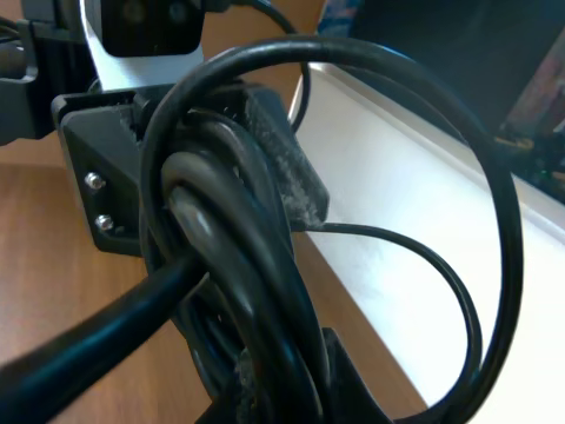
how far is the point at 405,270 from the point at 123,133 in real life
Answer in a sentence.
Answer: From the point at 123,133 to the point at 405,270 it is 0.631 metres.
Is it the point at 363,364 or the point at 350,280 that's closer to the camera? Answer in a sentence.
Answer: Depth-wise, of the point at 363,364 and the point at 350,280, the nearer is the point at 363,364.
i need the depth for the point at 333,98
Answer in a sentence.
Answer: Looking through the camera, the point at 333,98 is about 0.929 metres away.
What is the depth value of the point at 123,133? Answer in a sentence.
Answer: From the viewpoint of this photo, the point at 123,133 is 0.156 metres away.
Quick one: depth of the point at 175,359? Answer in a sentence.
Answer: Relative to the camera, the point at 175,359 sits at a depth of 0.596 metres.
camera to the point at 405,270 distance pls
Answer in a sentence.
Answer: Along the camera's viewing axis, the point at 405,270 is 0.698 metres out.
